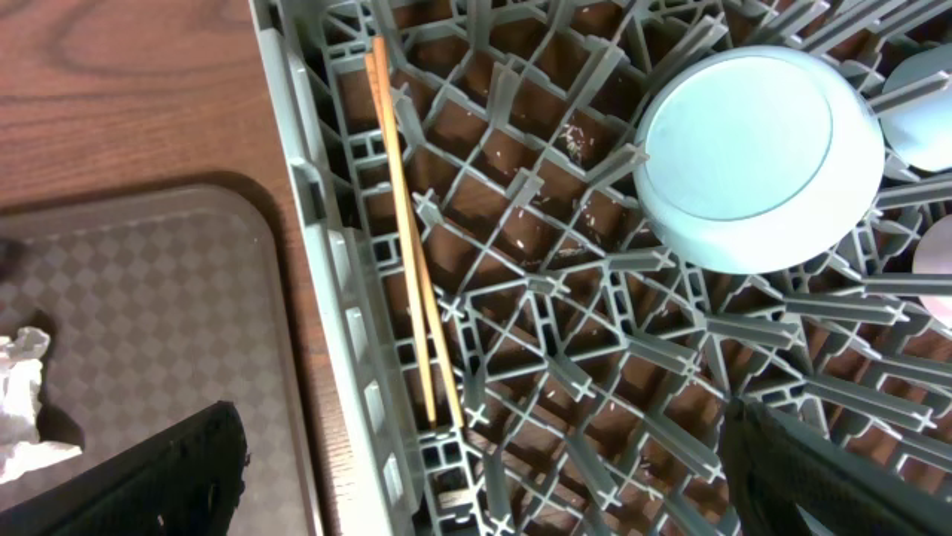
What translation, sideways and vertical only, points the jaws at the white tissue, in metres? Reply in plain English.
The move is 0.279 m left and 0.161 m down.
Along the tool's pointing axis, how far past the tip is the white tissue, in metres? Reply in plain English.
Around 0.150 m to go.
